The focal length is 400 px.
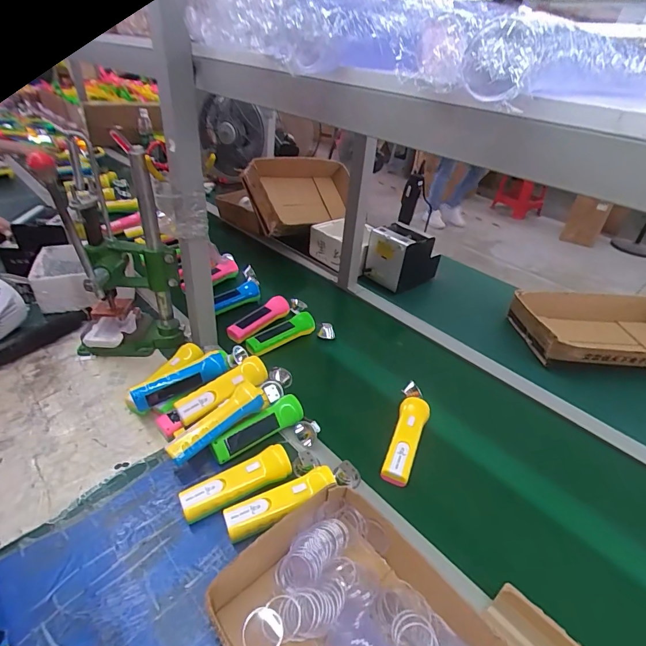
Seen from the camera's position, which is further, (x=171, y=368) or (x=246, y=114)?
(x=246, y=114)

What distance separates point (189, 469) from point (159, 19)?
67.5 centimetres

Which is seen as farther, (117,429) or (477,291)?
(477,291)

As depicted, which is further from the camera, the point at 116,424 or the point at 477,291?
the point at 477,291

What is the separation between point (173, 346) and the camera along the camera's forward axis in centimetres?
84.8

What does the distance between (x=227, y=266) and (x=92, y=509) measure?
0.673m

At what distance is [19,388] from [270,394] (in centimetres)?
47.2

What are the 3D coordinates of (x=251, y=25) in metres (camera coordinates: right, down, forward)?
(-0.078, -0.326, 0.438)

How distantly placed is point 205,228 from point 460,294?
68.5 centimetres

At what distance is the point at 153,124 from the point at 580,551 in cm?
239.7

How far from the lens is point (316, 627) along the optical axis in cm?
44.8

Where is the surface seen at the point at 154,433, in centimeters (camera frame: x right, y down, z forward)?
(-28.2, 18.5, 66.8)

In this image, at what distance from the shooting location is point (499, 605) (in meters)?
0.479

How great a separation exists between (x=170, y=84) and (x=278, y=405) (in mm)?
574

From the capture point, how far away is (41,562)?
50.3cm

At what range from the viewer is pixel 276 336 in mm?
871

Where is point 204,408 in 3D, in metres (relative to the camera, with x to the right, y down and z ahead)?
(-0.188, 0.135, 0.632)

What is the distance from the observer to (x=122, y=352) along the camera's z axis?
81.3cm

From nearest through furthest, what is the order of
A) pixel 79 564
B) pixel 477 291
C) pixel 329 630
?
pixel 329 630, pixel 79 564, pixel 477 291

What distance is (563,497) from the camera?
64.9 cm

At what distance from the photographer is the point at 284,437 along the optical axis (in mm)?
668

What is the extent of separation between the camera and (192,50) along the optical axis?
0.593m

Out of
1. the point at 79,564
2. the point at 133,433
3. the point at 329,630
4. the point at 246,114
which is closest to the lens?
the point at 329,630
